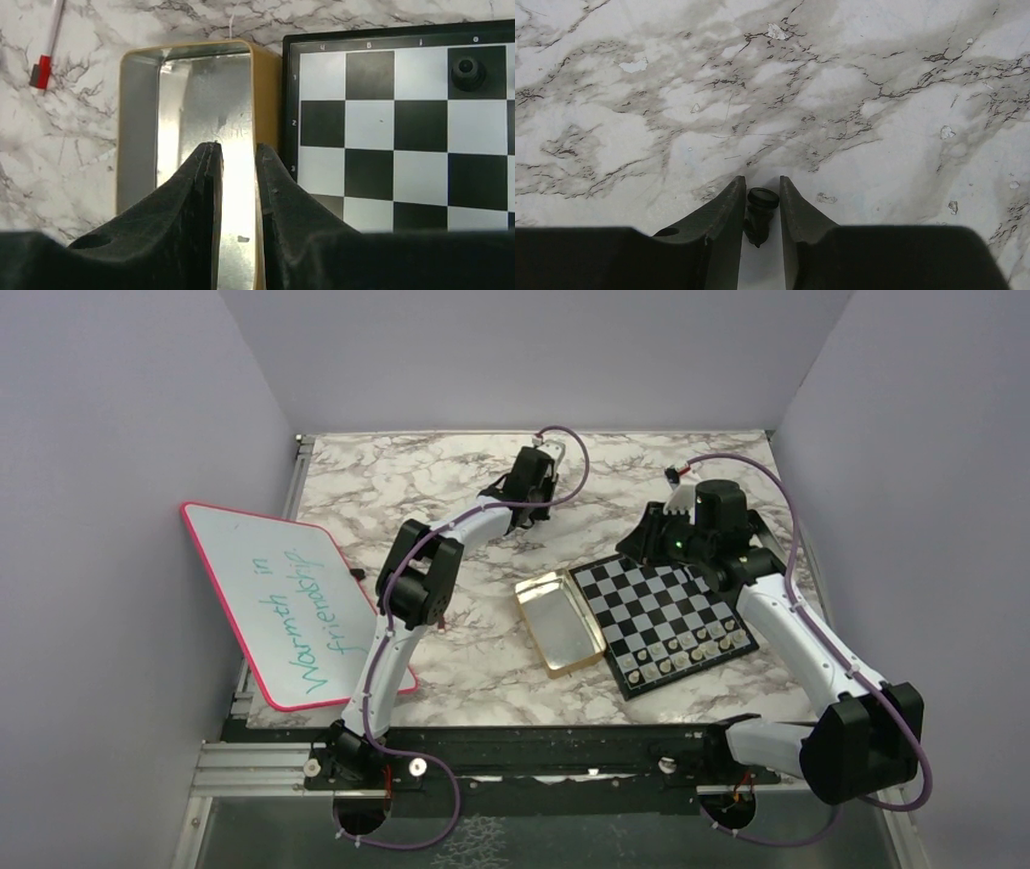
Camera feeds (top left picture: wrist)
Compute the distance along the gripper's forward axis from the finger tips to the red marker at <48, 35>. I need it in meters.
0.258 m

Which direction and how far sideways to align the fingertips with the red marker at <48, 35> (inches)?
7.9 in left

